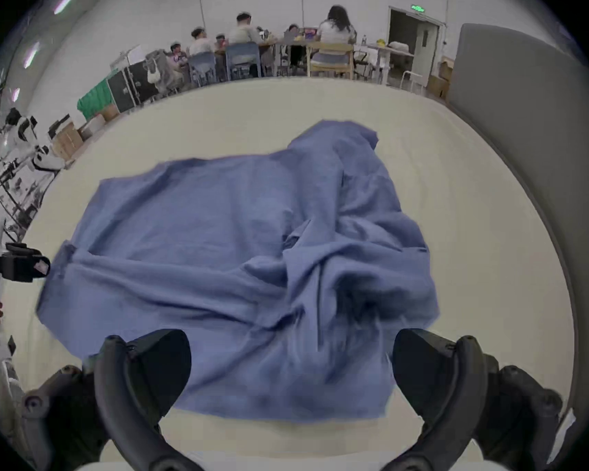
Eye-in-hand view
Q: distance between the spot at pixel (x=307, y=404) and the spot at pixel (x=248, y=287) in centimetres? 11.0 cm
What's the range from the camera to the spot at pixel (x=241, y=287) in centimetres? 16.8 cm
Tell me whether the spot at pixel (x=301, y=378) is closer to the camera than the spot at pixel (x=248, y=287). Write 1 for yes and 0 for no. 1
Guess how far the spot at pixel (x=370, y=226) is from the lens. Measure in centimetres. 18.6 cm
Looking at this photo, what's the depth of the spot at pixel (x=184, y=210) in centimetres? 23.9 cm
